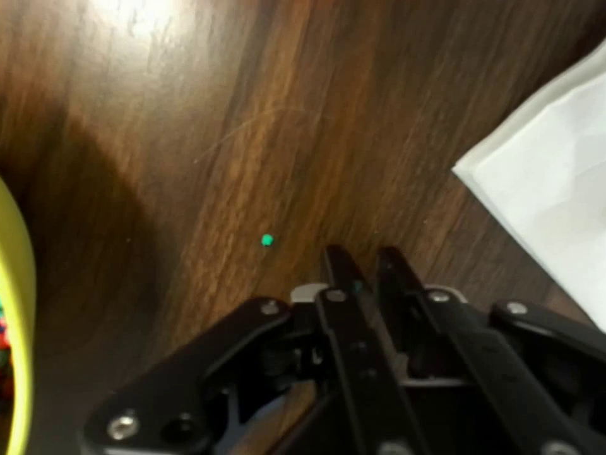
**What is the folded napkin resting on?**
The wooden surface

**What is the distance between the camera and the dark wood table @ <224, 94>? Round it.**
roughly 15 centimeters

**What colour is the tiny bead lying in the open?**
Green

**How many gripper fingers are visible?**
There are two gripper fingers.

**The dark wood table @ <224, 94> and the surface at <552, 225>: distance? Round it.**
roughly 13 centimeters

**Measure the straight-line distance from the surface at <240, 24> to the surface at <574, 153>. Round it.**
roughly 12 centimeters

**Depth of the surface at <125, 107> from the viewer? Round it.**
roughly 15 centimeters

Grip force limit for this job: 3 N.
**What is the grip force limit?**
The grip force limit is 3 N.

